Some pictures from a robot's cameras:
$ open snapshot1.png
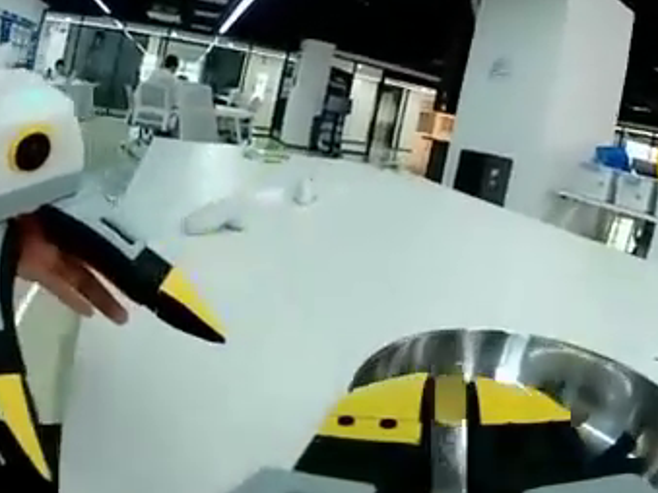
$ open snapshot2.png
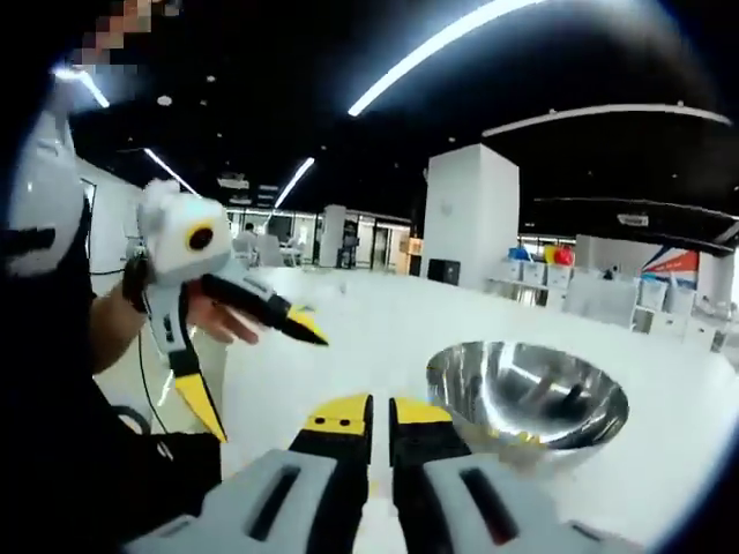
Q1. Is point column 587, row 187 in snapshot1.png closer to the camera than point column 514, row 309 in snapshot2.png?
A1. No

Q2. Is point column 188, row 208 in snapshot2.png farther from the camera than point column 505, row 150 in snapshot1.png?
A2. No

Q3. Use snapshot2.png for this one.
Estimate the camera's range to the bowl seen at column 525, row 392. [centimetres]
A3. 20.5

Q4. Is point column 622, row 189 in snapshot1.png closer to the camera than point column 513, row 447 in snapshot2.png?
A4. No

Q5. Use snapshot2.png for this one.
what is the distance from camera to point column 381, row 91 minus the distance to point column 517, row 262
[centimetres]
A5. -47.0

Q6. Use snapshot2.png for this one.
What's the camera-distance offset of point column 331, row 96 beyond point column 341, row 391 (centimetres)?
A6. 196.6

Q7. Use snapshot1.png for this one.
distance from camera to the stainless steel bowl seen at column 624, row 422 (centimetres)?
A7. 17.9

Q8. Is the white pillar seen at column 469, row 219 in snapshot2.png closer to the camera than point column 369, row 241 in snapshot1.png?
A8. No

